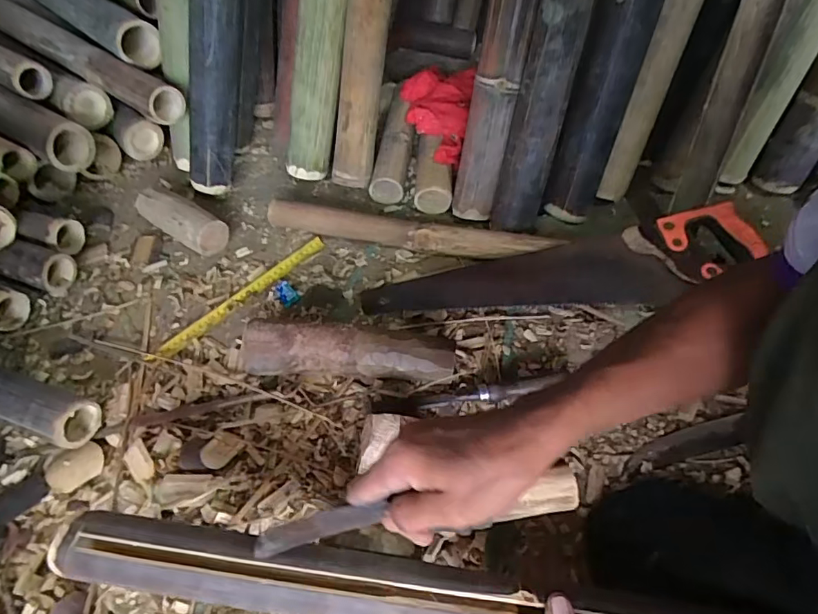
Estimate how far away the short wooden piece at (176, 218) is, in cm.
78.0
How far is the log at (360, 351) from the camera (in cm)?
61.4
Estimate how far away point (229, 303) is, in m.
0.722
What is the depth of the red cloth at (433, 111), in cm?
84.3
